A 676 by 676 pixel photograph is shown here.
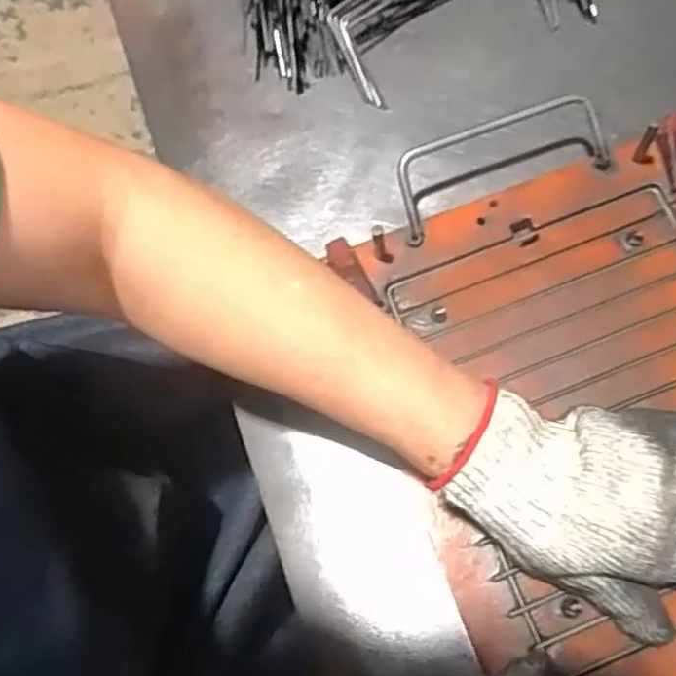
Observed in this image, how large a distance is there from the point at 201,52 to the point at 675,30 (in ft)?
1.091

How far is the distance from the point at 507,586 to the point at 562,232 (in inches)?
8.55

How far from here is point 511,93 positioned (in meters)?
0.475

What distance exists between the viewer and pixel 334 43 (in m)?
0.490

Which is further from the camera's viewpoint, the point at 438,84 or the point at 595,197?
the point at 438,84

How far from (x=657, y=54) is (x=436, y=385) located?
1.070ft

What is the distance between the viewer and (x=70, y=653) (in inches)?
11.21

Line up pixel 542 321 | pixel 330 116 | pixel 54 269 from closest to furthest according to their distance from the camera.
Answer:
pixel 54 269
pixel 542 321
pixel 330 116

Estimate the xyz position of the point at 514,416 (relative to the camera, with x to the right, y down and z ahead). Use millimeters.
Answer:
(86, 38, 318)

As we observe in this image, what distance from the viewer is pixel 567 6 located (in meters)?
0.493

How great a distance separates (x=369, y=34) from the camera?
0.506 metres

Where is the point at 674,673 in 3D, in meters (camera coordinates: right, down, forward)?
(0.175, 0.174, 0.320)

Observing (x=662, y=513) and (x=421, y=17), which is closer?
(x=662, y=513)

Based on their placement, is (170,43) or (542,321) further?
(170,43)

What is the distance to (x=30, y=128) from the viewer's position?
11.04 inches

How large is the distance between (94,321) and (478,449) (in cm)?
35.8

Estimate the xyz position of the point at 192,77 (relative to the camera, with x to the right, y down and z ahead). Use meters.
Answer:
(-0.095, -0.175, 0.507)

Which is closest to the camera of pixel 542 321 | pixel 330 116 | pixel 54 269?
pixel 54 269

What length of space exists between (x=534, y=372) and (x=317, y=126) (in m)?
0.224

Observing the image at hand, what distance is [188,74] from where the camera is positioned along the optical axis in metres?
0.508

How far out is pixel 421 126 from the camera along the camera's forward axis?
472 mm

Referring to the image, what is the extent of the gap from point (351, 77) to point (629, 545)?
0.355 m

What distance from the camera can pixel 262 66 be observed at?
1.633 ft
